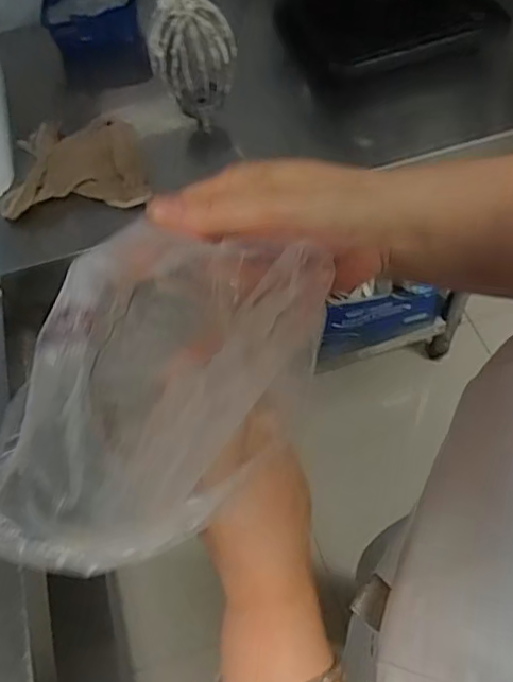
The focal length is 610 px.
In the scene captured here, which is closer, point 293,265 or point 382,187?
point 293,265

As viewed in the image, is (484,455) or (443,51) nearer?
(484,455)

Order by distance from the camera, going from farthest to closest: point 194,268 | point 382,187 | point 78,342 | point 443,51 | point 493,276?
point 443,51, point 493,276, point 382,187, point 194,268, point 78,342

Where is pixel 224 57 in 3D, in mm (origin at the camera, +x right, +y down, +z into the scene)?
(-47, -398, 877)

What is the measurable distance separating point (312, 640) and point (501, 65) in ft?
3.60

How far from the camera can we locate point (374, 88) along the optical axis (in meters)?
1.03

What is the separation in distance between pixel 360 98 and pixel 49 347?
964mm

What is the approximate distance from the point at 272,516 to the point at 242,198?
0.15 m

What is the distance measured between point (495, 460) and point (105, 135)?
84.3 centimetres

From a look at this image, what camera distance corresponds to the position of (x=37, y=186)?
898 mm

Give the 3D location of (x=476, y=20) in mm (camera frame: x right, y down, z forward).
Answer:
(344, -502, 994)

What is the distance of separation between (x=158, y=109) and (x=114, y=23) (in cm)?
19.9

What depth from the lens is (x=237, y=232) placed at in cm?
28.1

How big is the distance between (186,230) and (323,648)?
0.671 feet

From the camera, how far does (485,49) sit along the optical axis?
3.420ft

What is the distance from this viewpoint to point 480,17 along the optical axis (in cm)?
100.6

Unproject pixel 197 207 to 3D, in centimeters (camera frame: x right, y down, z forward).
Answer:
(-2.8, -6.1, 28.2)

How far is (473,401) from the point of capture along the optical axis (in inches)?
11.39

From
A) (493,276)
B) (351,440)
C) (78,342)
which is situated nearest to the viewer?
(78,342)

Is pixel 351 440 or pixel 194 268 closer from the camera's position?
pixel 194 268

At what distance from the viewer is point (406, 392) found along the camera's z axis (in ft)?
5.39

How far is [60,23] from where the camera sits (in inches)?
43.16

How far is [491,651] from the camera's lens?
208 mm
